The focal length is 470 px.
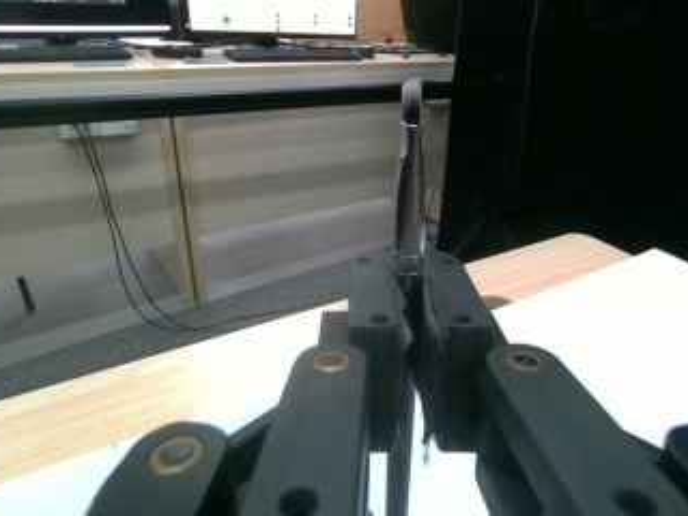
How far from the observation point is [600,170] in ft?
3.856

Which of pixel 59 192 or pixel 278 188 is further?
pixel 278 188

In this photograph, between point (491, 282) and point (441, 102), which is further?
point (441, 102)

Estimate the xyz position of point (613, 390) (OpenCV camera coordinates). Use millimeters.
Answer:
(205, 100, 346)

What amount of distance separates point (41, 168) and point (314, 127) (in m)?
0.766

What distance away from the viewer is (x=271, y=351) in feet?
1.324

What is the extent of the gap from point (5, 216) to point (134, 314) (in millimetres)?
512

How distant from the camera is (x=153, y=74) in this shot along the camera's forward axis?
3.774 ft

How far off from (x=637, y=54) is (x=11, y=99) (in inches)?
49.38

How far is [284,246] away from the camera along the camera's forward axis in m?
1.926

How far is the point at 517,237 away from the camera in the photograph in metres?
1.514

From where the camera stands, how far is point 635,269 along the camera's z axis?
50.8 cm

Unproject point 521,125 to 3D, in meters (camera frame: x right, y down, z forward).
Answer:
(0.525, -0.391, 1.361)

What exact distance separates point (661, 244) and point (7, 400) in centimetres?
123.3

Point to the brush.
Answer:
(409, 170)

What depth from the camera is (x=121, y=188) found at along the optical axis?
124.8 centimetres

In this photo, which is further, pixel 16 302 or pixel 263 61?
pixel 16 302

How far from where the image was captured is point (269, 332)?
0.426m
